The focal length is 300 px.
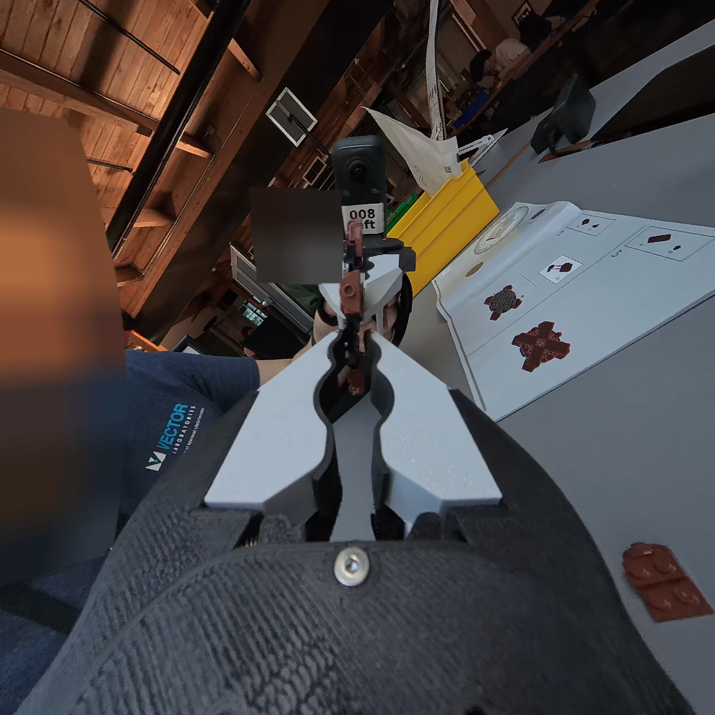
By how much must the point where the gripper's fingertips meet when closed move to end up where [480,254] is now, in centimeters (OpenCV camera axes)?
(18.6, -14.0, 29.6)

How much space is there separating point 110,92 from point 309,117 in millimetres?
2257

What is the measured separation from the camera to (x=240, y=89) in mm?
4209

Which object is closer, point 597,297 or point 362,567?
point 362,567

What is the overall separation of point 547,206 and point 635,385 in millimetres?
306

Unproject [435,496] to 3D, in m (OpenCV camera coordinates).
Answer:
(0.017, 0.030, 0.065)

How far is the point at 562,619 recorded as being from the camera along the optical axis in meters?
0.044

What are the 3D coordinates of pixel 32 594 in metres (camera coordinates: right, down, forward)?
(-0.260, 0.190, 0.240)

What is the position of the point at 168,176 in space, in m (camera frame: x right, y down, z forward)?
(-2.791, -2.675, 4.439)

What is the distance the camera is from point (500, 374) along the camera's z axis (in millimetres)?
245

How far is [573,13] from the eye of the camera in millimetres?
1731

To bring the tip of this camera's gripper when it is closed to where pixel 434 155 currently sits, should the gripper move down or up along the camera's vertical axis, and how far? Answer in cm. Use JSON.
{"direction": "up", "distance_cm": 30.2}

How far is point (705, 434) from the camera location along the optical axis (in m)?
0.124

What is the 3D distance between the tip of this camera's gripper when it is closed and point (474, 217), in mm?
464

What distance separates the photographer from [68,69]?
8.066 feet

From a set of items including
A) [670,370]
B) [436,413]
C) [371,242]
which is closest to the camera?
[436,413]

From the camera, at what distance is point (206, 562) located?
5.4cm

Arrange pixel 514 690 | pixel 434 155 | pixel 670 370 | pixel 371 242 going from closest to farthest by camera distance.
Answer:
pixel 514 690, pixel 670 370, pixel 371 242, pixel 434 155

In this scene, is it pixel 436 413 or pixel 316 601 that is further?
pixel 436 413

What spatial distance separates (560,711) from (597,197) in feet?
1.321

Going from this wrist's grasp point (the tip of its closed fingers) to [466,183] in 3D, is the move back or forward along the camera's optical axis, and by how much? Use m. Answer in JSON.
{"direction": "forward", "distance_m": 0.327}

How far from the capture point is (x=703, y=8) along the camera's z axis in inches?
66.94

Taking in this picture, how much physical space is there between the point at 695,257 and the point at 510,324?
119 mm

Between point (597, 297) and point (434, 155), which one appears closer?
point (597, 297)

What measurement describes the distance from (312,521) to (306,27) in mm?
5790

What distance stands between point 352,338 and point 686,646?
0.153 meters

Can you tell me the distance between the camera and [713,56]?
1.011ft
